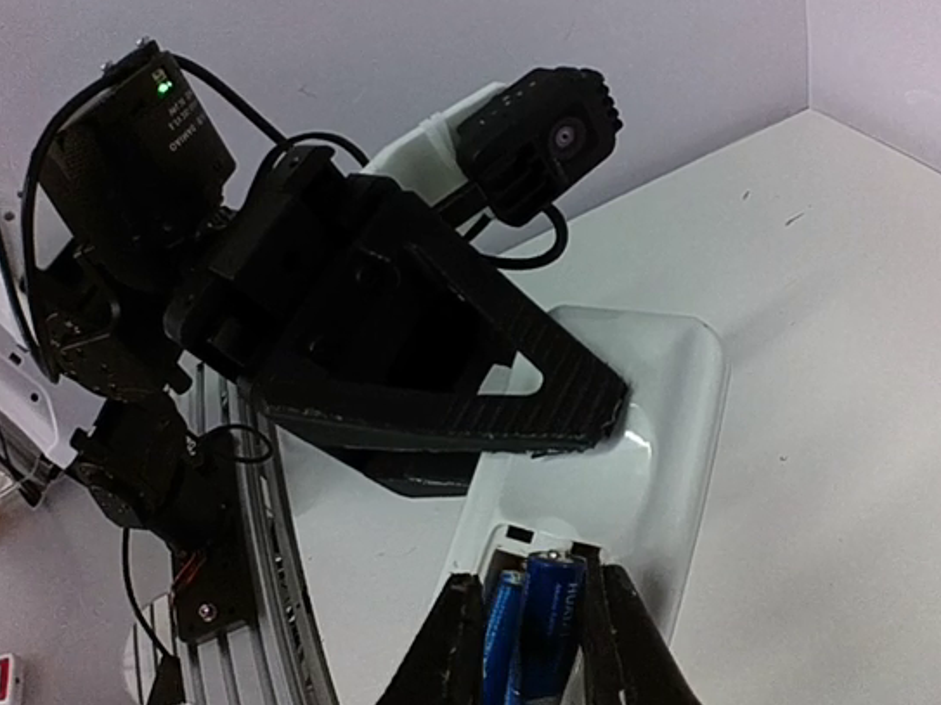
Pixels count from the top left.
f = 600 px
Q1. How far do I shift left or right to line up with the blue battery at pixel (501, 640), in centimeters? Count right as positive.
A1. -0.6

